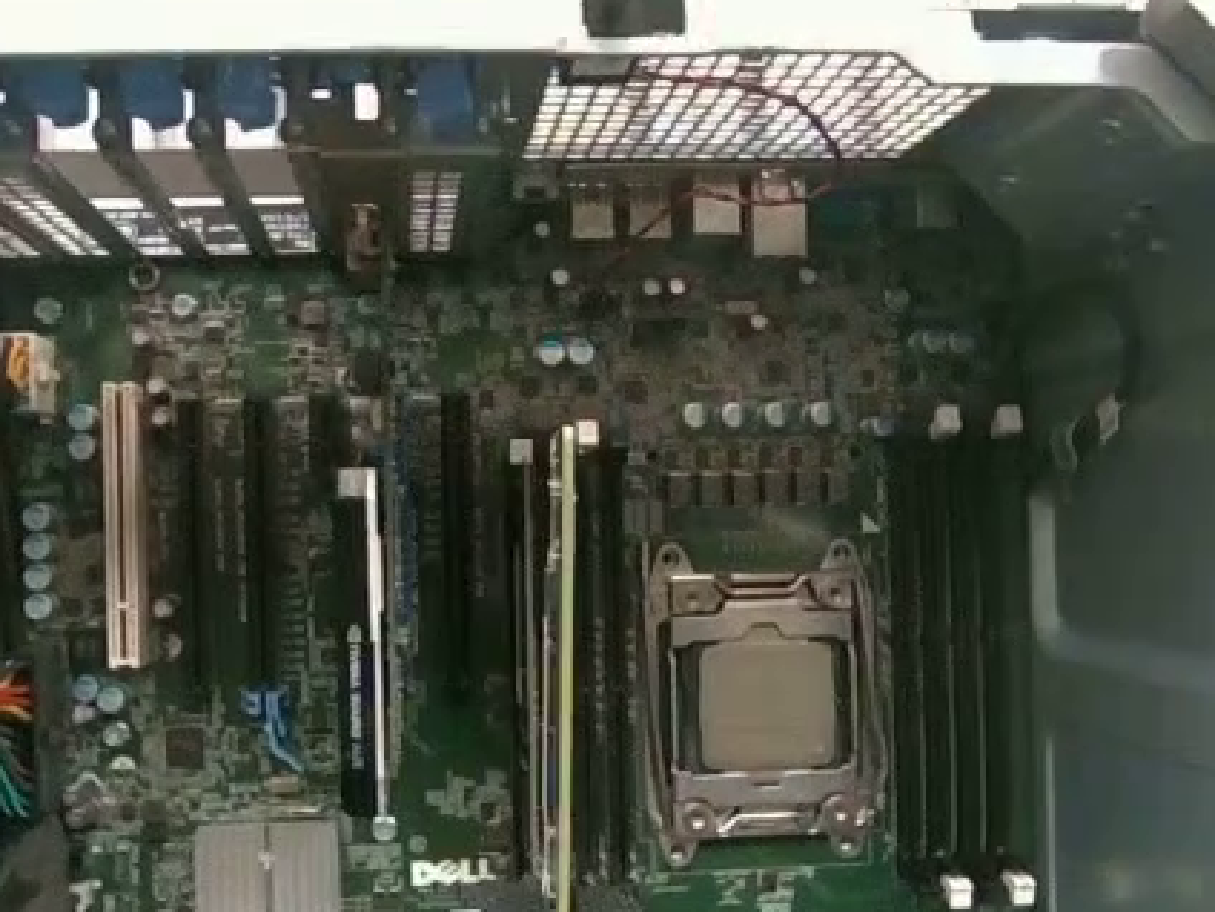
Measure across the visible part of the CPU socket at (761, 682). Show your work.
True span ≈ 8.3 cm
Opposite edges: (755, 575), (771, 835)
Span in the image = sqrt((771 - 755)^2 + (835 - 575)^2) = 260 px
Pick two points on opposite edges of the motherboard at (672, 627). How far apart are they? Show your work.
True span ≈ 30.2 cm
Opposite edges: (67, 651), (1015, 614)
Span in the image = sqrt((1015 - 67)^2 + (651 - 614)^2) = 949 px
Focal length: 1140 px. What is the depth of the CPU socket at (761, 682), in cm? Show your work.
Depth = focal length * true span / span in the image = 1140 * 8.3 / 260 = 36.4 cm
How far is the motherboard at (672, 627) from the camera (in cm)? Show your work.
Depth = focal length * true span / span in the image = 1140 * 30.2 / 949 = 36.3 cm
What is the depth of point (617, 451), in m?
0.35
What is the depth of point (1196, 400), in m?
0.29
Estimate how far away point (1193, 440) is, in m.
0.29
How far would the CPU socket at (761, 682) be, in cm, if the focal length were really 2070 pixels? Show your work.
Depth = focal length * true span / span in the image = 2070 * 8.3 / 260 = 66.1 cm
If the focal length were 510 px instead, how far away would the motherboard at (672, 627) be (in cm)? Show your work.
Depth = focal length * true span / span in the image = 510 * 30.2 / 949 = 16.2 cm
